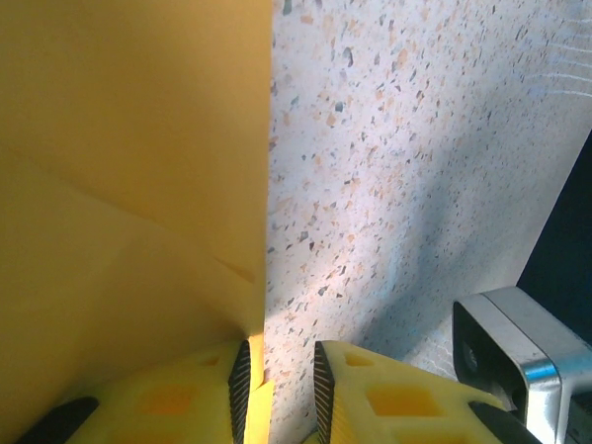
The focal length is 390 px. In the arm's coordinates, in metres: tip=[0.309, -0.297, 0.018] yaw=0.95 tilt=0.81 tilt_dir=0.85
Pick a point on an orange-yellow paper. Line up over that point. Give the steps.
Orange-yellow paper: pixel (114, 96)
Spot straight below the gripper: (257, 339)
Gap right in the image ≈ -0.024 m
Gap up in the image ≈ 0.066 m
Image right, in the arm's axes = (cos(yaw), sin(yaw)) = (cos(0.95), sin(0.95)) = (0.582, 0.813)
Image up, in the arm's axes = (-sin(yaw), cos(yaw)) = (-0.813, 0.582)
Move = gap right * image right + gap up * image up = -0.024 * (0.582, 0.813) + 0.066 * (-0.813, 0.582) = (-0.068, 0.019) m
Goal = tip + move = (0.309, -0.297) + (-0.068, 0.019) = (0.241, -0.278) m
Distance to move = sqrt((-0.068)^2 + 0.019^2) = 0.071 m
Lined up before the move (within 0.02 m)? 0.071 >= 0.02, so no
